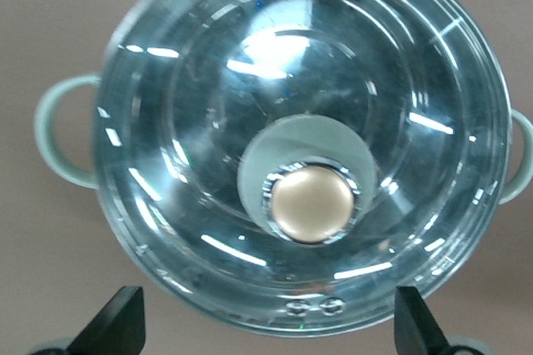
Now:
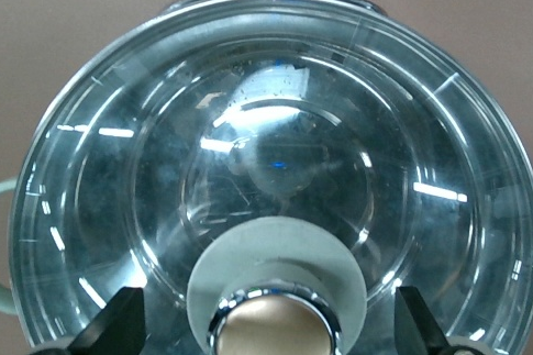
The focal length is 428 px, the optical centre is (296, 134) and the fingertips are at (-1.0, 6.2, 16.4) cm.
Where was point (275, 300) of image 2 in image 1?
[314, 171]
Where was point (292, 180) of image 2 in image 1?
[308, 101]
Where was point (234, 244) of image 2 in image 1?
[279, 133]
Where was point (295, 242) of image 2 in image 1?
[326, 133]
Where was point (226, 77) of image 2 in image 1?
[259, 7]
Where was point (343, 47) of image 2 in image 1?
out of view
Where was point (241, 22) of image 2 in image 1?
out of view
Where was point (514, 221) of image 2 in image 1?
[488, 154]
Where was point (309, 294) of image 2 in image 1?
[339, 166]
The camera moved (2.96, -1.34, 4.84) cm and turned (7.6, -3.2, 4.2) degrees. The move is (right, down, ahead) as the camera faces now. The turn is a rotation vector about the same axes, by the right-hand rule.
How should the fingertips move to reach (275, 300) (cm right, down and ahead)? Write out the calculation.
Same point in image 1: (314, 171)
Lens distortion: small
Corrected for the turn = (314, 171) rotated by (-7.6, 3.2, -4.2) degrees = (344, 227)
Shift in y = 227 - 300 = -73 px
Pixels from centre = 227 - 134 = 93 px
Depth = (focal length · move down - pixels from centre · move ahead) / shift = (428 · (-1.34) - 93 · 4.84) / (-73) = (-573.52 - 450.12) / (-73) = -1023.64 / (-73) = 14.0 cm
Right of the camera = (x - centre x) · depth / focal length = (275 - 296) · 14.0 / 428 = -0.7 cm
Down from the camera = (y - centre y) · depth / focal length = (300 - 134) · 14.0 / 428 = 5.4 cm
Offset = (right, down, depth) - fingertips = (-0.7, 5.4, 14.0) - (-1.0, 6.2, 16.4) = (0.3, -0.8, -2.4) cm
Between the fingers? yes
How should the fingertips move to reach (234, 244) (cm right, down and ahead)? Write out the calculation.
Same point in image 1: (279, 133)
Lens distortion: small
Corrected for the turn = (279, 133) rotated by (-7.6, 3.2, -4.2) degrees = (305, 190)
Shift in x = 305 - 234 = 71 px
Pixels from centre = 305 - 296 = 9 px
Depth = (focal length · move right - pixels from centre · move ahead) / shift = (428 · 2.96 - 9 · 4.84) / 71 = (1266.88 - 43.56) / 71 = 1223.32 / 71 = 17.2 cm
Right of the camera = (x - centre x) · depth / focal length = (234 - 296) · 17.2 / 428 = -2.5 cm
Down from the camera = (y - centre y) · depth / focal length = (244 - 134) · 17.2 / 428 = 4.4 cm
Offset = (right, down, depth) - fingertips = (-2.5, 4.4, 17.2) - (-1.0, 6.2, 16.4) = (-1.5, -1.8, 0.8) cm
Between the fingers? maybe
